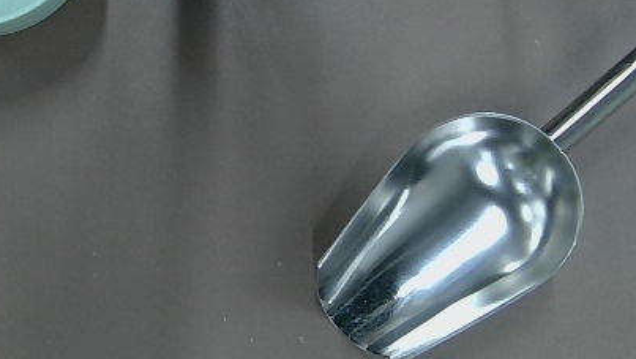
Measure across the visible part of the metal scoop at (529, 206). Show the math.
Physical span ~ 8.9 cm
Edge pixels: (476, 114), (563, 263)
Span in the image = sqrt((563 - 476)**2 + (263 - 114)**2) = 173 px
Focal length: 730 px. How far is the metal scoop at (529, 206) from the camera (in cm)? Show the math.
Distance = focal length * physical span / span in the image = 730 * 8.9 / 173 = 37.6 cm
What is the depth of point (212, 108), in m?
0.434
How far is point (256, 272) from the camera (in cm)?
41.6
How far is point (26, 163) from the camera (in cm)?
42.8
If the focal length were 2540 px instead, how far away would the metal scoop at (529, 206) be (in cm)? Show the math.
Distance = focal length * physical span / span in the image = 2540 * 8.9 / 173 = 130.7 cm
